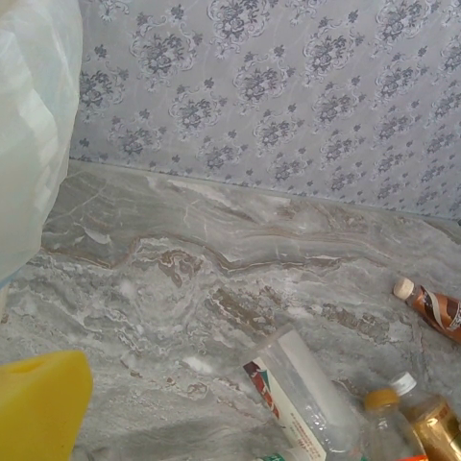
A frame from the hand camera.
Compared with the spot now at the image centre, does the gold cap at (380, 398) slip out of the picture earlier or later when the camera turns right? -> later
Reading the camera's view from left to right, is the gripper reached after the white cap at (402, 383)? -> no
